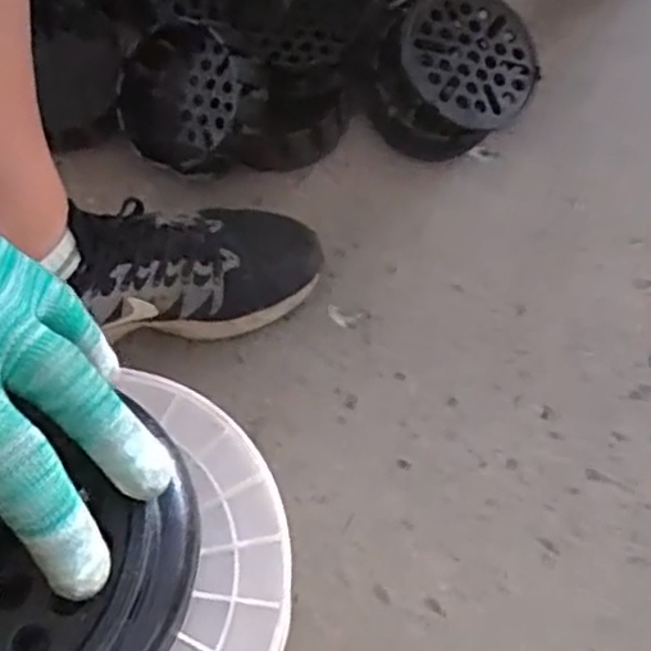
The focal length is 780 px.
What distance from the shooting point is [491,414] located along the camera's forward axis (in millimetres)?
611

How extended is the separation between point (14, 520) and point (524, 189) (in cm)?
55.0

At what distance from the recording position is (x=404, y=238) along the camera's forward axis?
66.5 cm

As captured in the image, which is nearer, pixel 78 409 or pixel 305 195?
pixel 78 409

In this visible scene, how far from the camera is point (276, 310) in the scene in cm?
62.1

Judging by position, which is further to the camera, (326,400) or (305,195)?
(305,195)

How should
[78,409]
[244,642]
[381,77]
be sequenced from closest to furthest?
[78,409] < [244,642] < [381,77]

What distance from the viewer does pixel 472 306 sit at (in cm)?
64.6

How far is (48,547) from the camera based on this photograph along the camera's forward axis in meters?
0.249

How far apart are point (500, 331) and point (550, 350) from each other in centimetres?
4.3

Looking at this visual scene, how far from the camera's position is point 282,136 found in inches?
26.82

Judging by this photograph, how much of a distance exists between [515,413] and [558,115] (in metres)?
0.290

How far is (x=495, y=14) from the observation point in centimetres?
66.5

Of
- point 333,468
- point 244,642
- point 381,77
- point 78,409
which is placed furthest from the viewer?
point 381,77

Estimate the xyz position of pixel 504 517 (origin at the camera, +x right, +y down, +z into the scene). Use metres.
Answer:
(0.132, 0.141, 0.580)

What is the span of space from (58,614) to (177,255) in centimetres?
34.2

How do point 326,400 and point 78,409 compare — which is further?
point 326,400

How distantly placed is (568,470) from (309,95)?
1.264 feet

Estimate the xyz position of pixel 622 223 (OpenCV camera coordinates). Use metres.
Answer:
(0.258, -0.089, 0.665)

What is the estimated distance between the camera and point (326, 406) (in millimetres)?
612

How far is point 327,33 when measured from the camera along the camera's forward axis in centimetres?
68.2

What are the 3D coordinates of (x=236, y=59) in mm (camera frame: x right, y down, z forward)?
(-73, -219, 633)

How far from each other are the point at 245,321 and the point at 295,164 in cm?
16.0
